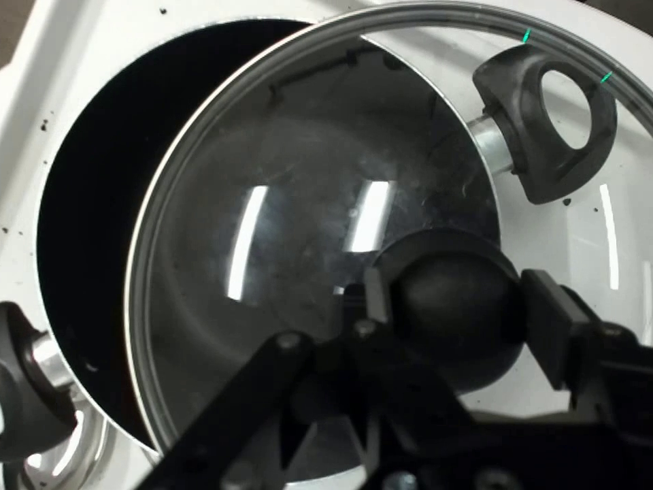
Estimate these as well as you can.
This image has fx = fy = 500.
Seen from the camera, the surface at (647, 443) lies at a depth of 8 centimetres.
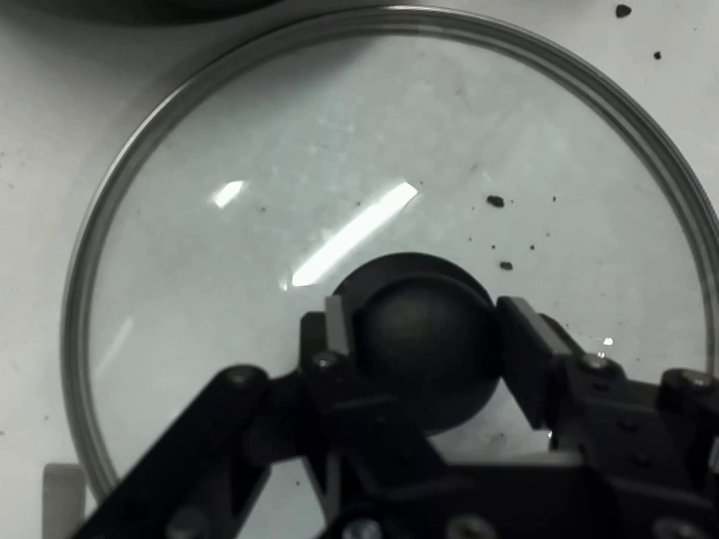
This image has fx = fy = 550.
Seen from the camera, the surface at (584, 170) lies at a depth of 22 centimetres.
